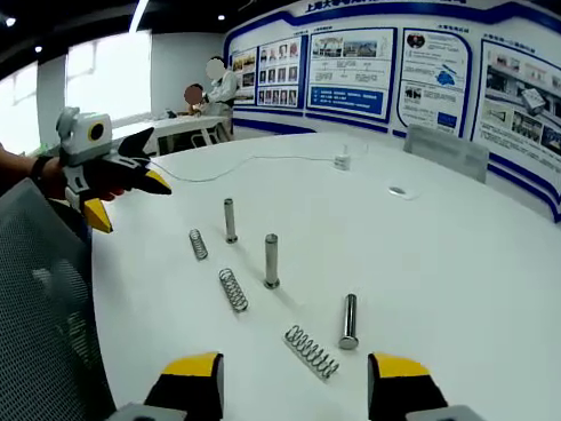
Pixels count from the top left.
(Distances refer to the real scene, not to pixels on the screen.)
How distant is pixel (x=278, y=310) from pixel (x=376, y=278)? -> approximately 12 centimeters
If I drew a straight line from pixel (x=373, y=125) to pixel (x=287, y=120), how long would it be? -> approximately 140 centimeters
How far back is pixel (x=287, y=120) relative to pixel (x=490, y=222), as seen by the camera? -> approximately 290 centimeters
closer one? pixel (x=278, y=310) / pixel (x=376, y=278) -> pixel (x=278, y=310)
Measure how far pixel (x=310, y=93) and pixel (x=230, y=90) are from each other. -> approximately 100 centimeters
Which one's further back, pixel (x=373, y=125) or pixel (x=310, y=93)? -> pixel (x=310, y=93)
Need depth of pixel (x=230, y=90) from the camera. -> approximately 248 centimeters
